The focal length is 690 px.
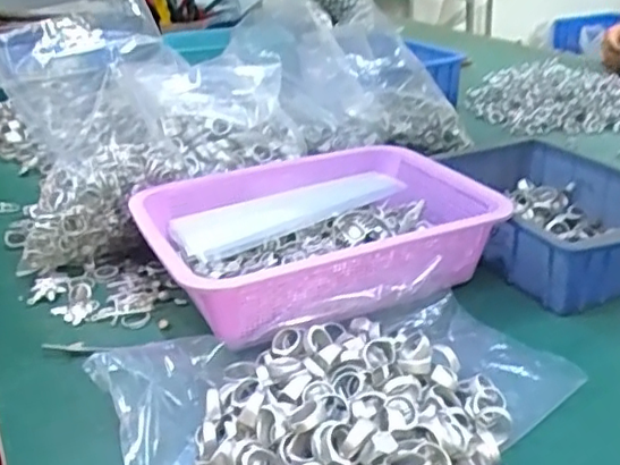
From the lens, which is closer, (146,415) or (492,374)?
(146,415)

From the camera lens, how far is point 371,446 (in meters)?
0.37

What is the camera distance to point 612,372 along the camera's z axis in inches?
20.24

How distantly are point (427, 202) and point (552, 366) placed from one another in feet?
0.71

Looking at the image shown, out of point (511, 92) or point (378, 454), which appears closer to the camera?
point (378, 454)

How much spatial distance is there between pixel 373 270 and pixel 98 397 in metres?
0.24

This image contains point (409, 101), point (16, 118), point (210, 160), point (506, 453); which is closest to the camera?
point (506, 453)

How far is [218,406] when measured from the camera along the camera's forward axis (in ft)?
1.53

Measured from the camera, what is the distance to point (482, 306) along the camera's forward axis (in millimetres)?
632

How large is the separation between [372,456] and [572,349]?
0.24 metres

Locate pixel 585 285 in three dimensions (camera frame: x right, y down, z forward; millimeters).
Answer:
(229, 44, 572)

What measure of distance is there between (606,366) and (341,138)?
1.478ft

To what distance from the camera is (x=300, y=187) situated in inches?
28.03

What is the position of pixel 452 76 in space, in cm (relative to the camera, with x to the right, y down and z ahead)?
(23.7, -25.8, 114.2)

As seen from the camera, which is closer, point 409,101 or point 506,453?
point 506,453

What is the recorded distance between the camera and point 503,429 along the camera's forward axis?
0.45m

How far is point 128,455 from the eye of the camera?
43.6 cm

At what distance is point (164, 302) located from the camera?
0.63 m

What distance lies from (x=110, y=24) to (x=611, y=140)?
27.38 inches

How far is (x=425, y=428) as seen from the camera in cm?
39.8

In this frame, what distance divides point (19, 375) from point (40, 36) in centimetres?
31.0

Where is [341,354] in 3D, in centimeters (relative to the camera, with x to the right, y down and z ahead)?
(2.2, 8.4, 47.4)

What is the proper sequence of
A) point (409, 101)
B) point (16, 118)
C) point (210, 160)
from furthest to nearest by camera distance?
point (16, 118) → point (409, 101) → point (210, 160)
